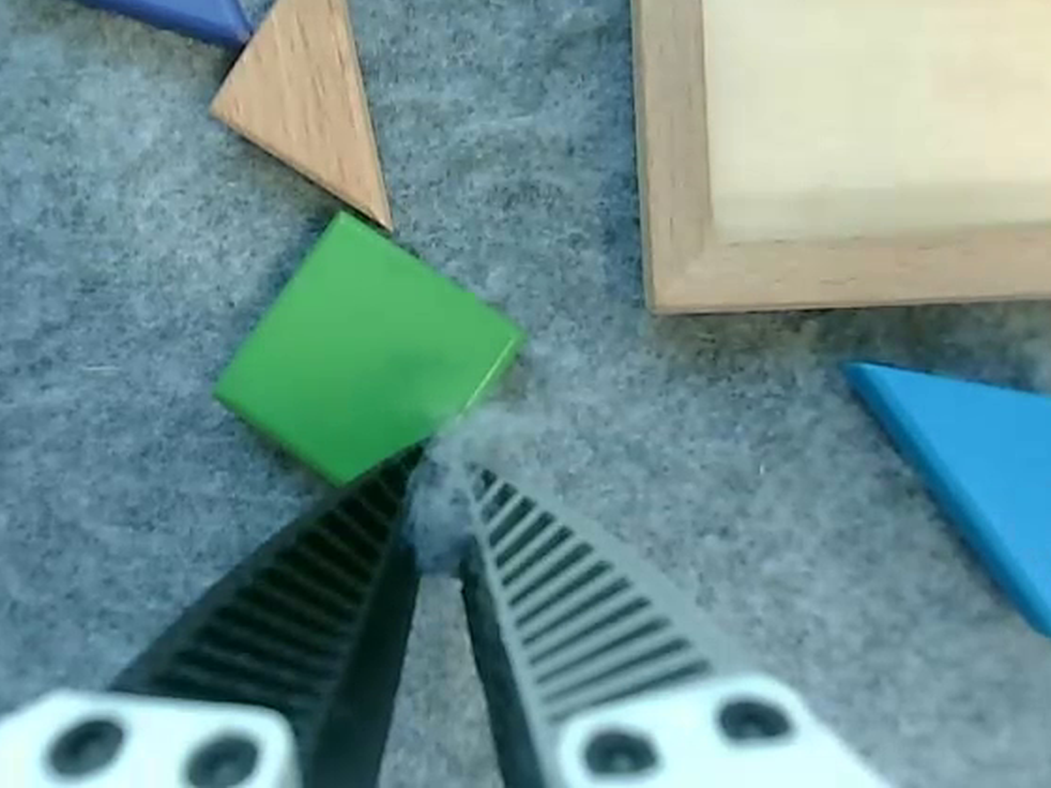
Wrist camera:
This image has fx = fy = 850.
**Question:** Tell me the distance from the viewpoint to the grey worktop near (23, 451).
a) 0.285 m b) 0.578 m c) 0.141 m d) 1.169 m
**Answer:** c

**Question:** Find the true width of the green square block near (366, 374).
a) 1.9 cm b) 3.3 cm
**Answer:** b

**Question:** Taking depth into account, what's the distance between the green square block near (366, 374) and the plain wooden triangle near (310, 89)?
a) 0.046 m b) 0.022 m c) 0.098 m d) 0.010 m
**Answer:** a

